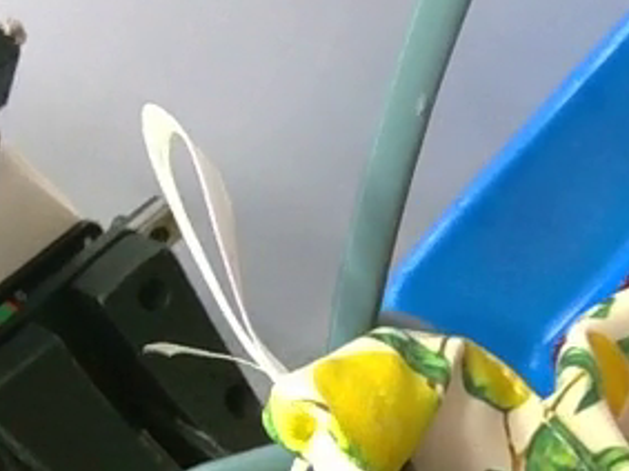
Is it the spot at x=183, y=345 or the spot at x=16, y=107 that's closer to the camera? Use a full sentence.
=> In this photo, of the spot at x=183, y=345 and the spot at x=16, y=107, the one closer to the camera is the spot at x=183, y=345.
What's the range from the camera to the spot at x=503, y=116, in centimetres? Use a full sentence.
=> The distance between the lens and the spot at x=503, y=116 is 73.9 centimeters.
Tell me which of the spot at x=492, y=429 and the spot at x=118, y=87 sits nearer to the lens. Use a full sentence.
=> Of the spot at x=492, y=429 and the spot at x=118, y=87, the lower depth value goes to the spot at x=492, y=429.
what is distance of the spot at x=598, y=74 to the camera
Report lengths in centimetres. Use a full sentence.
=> In this image, the depth of the spot at x=598, y=74 is roughly 61.0 centimeters.
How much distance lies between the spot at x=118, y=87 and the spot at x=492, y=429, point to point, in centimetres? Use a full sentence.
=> The segment joining the spot at x=118, y=87 and the spot at x=492, y=429 has a length of 58.1 centimeters.
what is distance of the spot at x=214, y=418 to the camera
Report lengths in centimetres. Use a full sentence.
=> By my estimate, the spot at x=214, y=418 is 21.9 centimeters from the camera.
